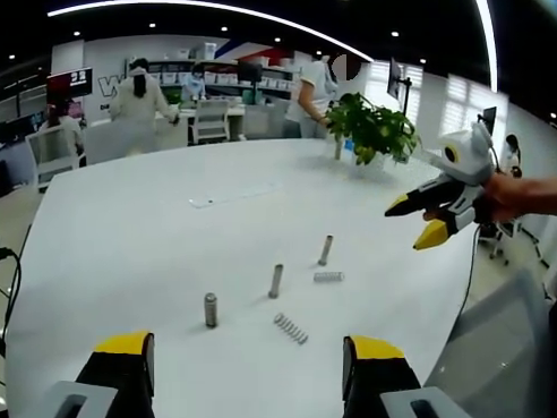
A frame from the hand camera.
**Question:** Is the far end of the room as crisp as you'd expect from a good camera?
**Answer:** No, the background looks soft and a bit blurry.

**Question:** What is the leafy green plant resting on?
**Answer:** The plant is on the white table, toward its far side.

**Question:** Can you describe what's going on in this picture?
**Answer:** A big white table in an office-like room has a few small metal parts spread across it, with yellow-tipped gripper fingers at the bottom edge. At the right, a hand holds another device with yellow and black tips. Several people are in the background near desks, chairs and shelves.

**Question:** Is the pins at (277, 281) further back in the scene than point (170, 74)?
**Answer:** No

